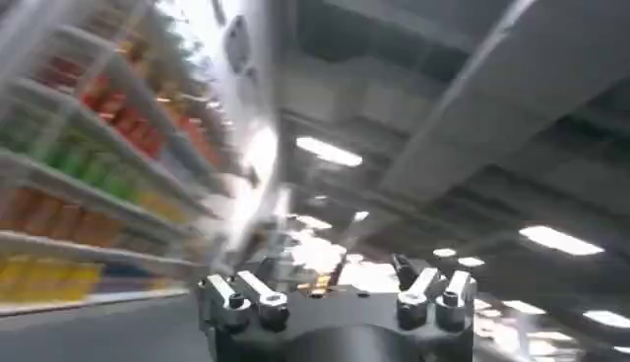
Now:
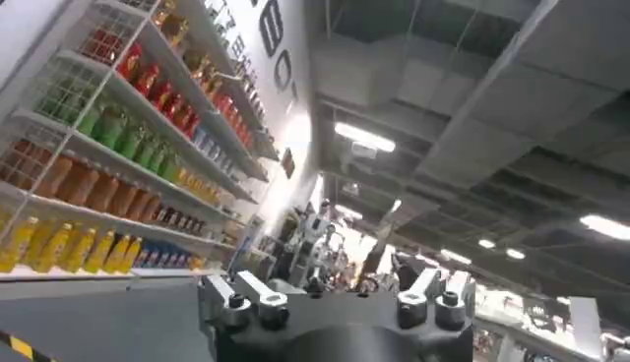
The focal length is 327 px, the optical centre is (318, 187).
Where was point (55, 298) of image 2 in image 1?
[1, 335]
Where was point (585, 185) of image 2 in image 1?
[529, 200]
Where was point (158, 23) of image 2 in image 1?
[123, 50]
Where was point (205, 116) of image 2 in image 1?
[169, 138]
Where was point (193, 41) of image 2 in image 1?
[157, 66]
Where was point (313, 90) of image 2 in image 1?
[279, 105]
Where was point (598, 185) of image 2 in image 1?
[541, 200]
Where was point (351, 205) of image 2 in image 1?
[316, 215]
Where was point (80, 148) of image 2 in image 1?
[36, 177]
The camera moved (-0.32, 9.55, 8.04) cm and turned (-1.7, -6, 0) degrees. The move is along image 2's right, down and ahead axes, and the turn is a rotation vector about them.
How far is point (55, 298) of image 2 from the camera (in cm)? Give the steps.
Same point in image 1: (1, 335)
Lens distortion: small
Corrected for the turn = (1, 335) rotated by (1.7, 6, 0) degrees = (65, 311)
Disparity in y = 311 - 298 = 13 px
Pixels from centre = 311 - 187 = 124 px
Depth = (focal length × move down - pixels from centre × move ahead) / disparity = (327 × 9.55 - 124 × 8.04) / 13 = (3122.85 - 996.96) / 13 = 2125.89 / 13 = 163.5 cm
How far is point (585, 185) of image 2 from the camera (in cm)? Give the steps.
Same point in image 1: (529, 200)
Lens distortion: small
Corrected for the turn = (529, 200) rotated by (1.7, 6, 0) degrees = (581, 191)
Disparity in y = 191 - 185 = 6 px, too small to triangulate
Depth by eye ≈ 522.1 cm
